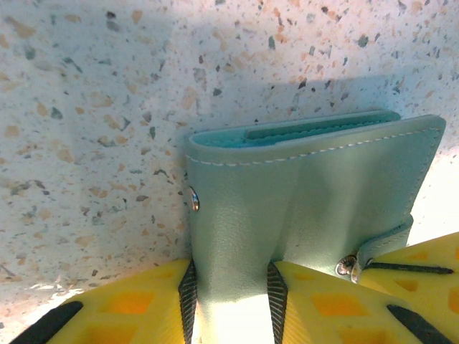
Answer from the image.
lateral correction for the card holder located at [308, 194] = Right
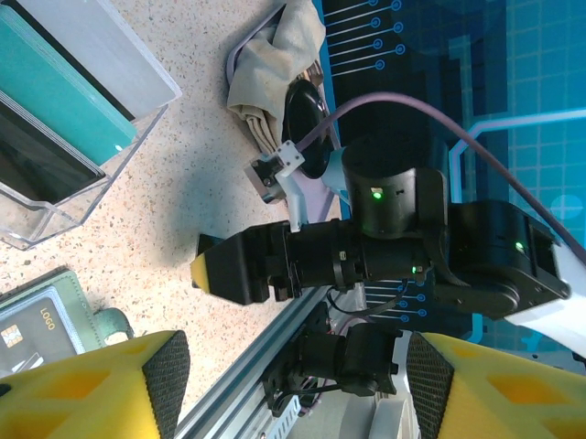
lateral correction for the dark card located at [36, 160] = Left
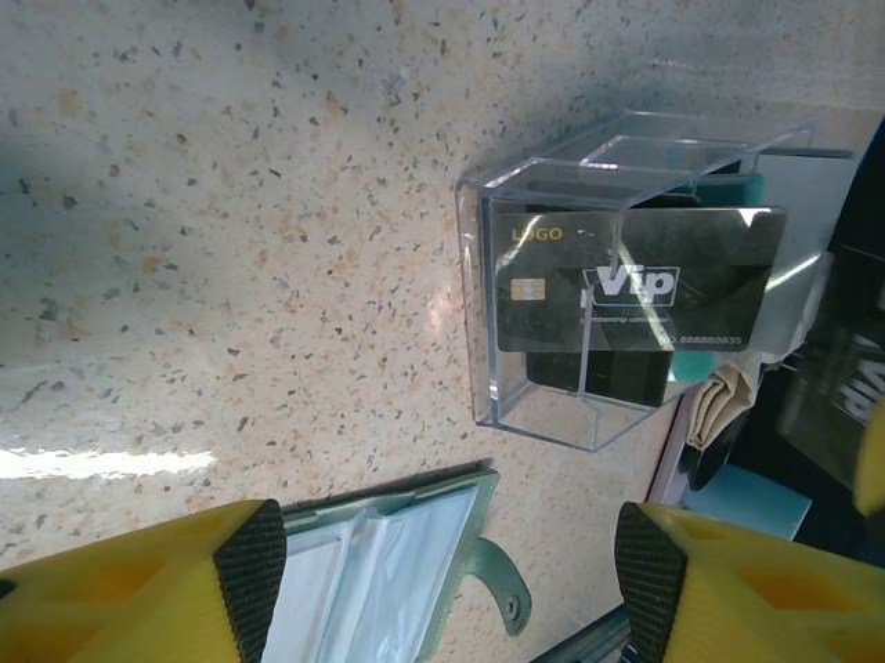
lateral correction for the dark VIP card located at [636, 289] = Right
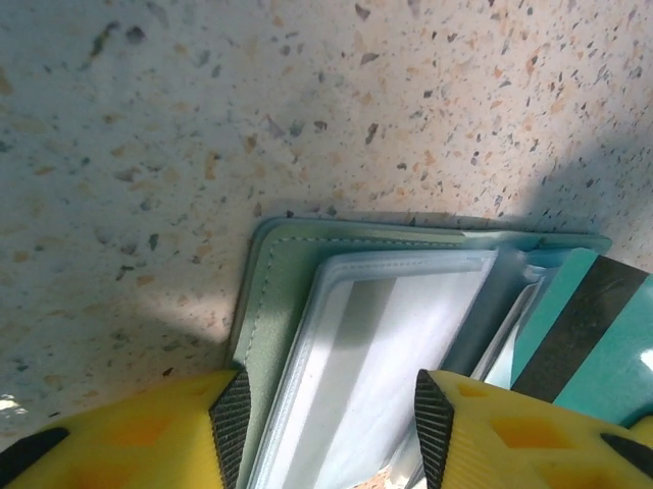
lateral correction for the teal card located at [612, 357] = Right
